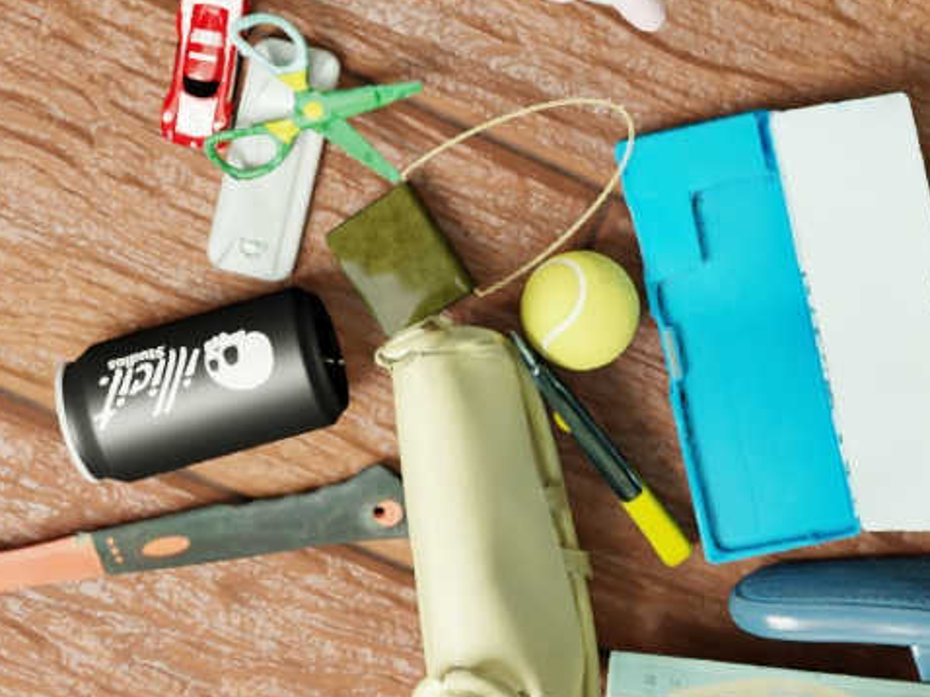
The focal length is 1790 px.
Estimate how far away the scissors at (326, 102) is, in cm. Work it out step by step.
Edge pixels: (234, 24), (403, 182)
Physical size across the view ~ 12.7 cm
Apparent size = sqrt((403 - 234)**2 + (182 - 24)**2) = 231 px
Depth = focal length * physical size / apparent size = 1790 * 12.7 / 231 = 98.4 cm
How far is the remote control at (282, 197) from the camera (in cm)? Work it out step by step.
Edge pixels: (296, 45), (241, 275)
Physical size across the view ~ 13.2 cm
Apparent size = sqrt((296 - 241)**2 + (275 - 45)**2) = 236 px
Depth = focal length * physical size / apparent size = 1790 * 13.2 / 236 = 100.1 cm
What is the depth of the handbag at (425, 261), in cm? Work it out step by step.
Edge pixels: (357, 292), (633, 116)
Physical size across the view ~ 18.2 cm
Apparent size = sqrt((633 - 357)**2 + (292 - 116)**2) = 327 px
Depth = focal length * physical size / apparent size = 1790 * 18.2 / 327 = 99.6 cm
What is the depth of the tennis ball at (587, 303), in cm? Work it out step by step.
Edge pixels: (581, 249), (581, 371)
Physical size across the view ~ 6.7 cm
Apparent size = 371 - 249 = 122 px
Depth = focal length * physical size / apparent size = 1790 * 6.7 / 122 = 98.3 cm
